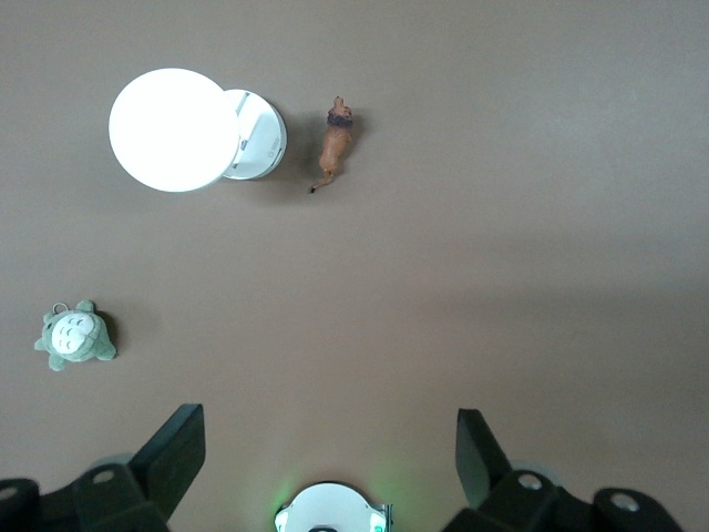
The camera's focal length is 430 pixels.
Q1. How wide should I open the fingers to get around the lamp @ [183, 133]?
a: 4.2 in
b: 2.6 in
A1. a

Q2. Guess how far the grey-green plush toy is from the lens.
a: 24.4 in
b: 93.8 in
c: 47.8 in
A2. a

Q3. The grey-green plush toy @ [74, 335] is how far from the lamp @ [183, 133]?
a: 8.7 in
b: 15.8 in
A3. b

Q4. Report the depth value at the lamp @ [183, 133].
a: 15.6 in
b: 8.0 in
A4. a

